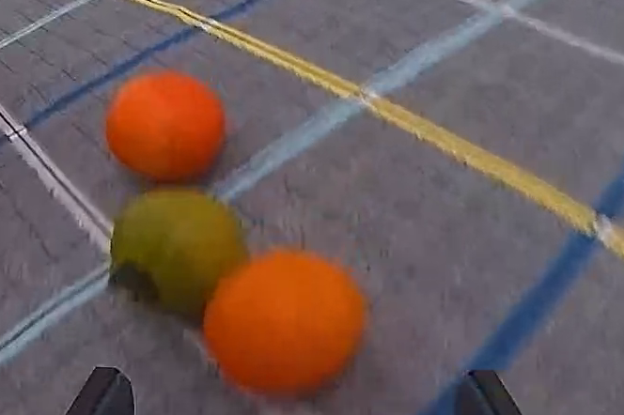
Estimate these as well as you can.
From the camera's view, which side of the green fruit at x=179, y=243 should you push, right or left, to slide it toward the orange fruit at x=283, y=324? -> left
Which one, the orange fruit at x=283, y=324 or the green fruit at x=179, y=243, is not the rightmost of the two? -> the green fruit
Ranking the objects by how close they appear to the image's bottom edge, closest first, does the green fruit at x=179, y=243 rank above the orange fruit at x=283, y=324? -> no
